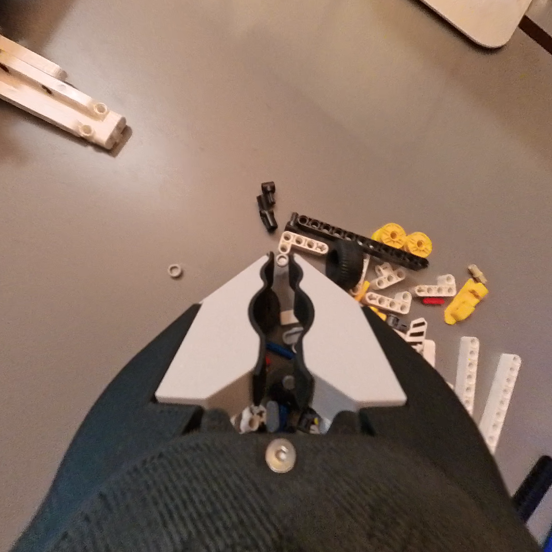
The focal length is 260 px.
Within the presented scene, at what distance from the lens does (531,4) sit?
0.814 feet

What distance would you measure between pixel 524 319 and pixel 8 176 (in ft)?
1.167

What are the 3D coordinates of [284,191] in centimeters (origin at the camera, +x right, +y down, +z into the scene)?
(0.6, -5.8, 17.7)

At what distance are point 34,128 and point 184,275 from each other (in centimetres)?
12.6

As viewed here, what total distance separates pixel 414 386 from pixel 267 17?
0.876 ft

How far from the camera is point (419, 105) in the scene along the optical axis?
207 mm

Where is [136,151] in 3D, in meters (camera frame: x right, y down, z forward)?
(-0.089, -0.079, 0.167)

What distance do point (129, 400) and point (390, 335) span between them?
0.076 metres

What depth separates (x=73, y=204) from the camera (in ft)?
0.511

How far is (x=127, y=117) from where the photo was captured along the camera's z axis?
0.170m

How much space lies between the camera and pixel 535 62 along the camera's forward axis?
0.772ft

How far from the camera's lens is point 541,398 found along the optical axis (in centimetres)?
17.8

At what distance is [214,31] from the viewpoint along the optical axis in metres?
0.190

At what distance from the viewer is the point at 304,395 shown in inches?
2.99

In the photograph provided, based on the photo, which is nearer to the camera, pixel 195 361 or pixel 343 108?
pixel 195 361

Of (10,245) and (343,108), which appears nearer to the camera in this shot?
(10,245)

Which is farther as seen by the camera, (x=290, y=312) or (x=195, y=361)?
(x=290, y=312)

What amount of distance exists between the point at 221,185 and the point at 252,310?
4.35 inches

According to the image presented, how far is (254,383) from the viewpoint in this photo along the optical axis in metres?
0.070

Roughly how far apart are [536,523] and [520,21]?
0.421m

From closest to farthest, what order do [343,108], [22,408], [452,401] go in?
[452,401], [22,408], [343,108]

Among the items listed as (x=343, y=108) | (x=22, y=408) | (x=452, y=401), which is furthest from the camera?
(x=343, y=108)

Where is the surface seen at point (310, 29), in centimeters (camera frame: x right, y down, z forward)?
(2.8, -19.5, 20.4)
